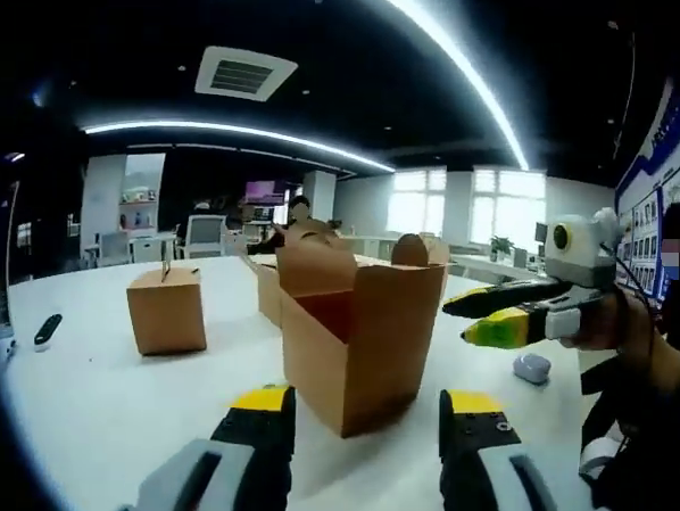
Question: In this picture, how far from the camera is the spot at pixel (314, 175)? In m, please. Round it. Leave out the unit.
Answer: 6.2

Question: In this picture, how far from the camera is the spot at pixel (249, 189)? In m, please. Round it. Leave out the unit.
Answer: 3.2

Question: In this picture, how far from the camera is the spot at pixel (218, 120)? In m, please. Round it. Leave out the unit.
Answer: 3.0

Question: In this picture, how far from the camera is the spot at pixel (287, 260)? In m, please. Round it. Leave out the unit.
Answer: 0.2

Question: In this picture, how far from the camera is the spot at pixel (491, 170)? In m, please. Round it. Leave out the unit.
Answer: 3.8

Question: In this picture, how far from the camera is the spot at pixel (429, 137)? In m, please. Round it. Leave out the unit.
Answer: 3.5

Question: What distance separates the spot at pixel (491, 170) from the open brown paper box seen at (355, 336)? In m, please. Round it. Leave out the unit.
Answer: 5.0

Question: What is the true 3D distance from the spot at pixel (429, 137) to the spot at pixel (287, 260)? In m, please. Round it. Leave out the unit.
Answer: 4.1

